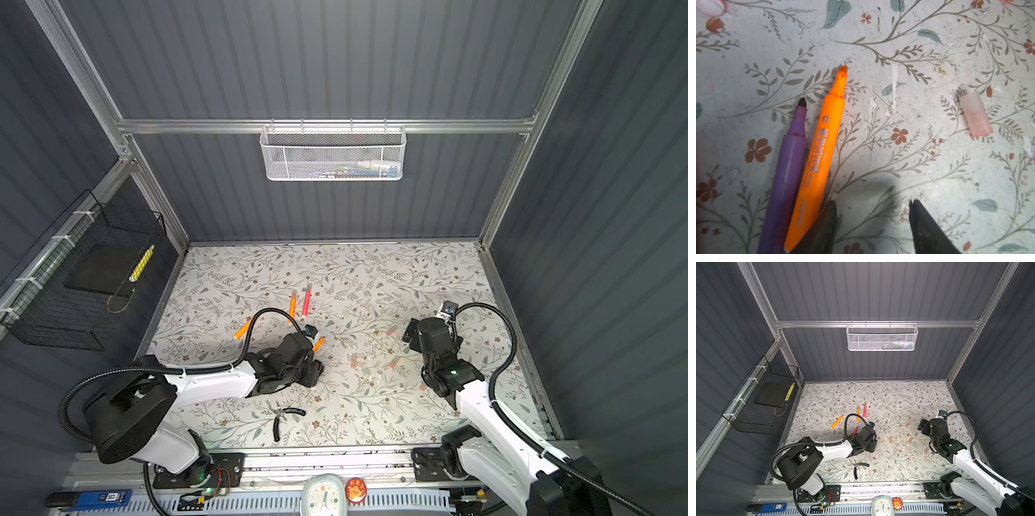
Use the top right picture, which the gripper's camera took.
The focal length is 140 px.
up-down alignment to the orange pen seen at (824, 143), tool frame (metres; positive means down): -0.036
up-down alignment to the purple pen seen at (788, 166), tool frame (metres; count down as positive): -0.025
end effector advance needed to reach the orange pen seen at (824, 143) (metres): 0.019
the orange pen seen at (824, 143) side relative to gripper (left/right): left
the purple pen seen at (788, 166) distance along gripper axis (metres): 0.010
